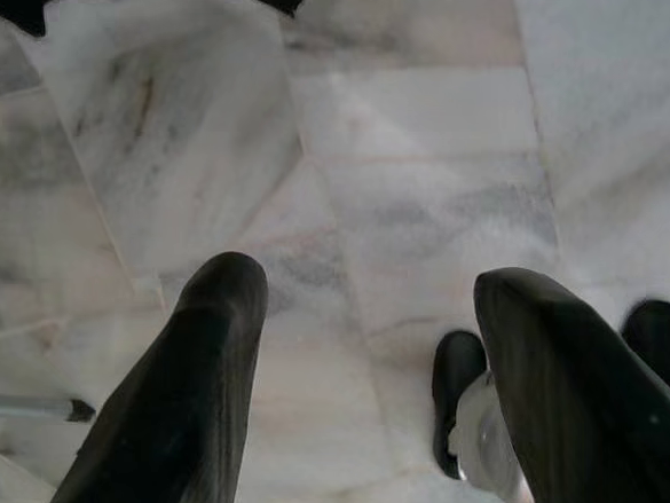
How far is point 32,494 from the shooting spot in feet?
2.30

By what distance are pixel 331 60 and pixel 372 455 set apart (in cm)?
55.0

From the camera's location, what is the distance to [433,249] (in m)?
0.63

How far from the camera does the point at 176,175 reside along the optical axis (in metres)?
0.67

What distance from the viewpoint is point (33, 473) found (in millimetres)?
699

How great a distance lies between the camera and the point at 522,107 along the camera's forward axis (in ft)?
2.03

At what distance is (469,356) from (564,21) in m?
0.46

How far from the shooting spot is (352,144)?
64.0 centimetres

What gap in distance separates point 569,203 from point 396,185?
0.23m

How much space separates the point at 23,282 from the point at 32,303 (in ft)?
0.11

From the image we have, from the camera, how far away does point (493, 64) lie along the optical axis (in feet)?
2.04

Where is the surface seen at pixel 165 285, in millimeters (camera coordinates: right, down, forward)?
(-246, 50, 671)

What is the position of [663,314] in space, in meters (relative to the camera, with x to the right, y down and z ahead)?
(0.430, 0.083, 0.600)

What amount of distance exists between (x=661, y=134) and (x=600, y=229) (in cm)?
14.6

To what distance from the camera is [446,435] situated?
585 mm

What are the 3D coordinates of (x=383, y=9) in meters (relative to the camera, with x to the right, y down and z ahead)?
(0.065, -0.329, 0.635)

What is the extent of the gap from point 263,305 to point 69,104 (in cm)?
73.1

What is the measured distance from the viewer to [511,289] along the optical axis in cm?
8.8
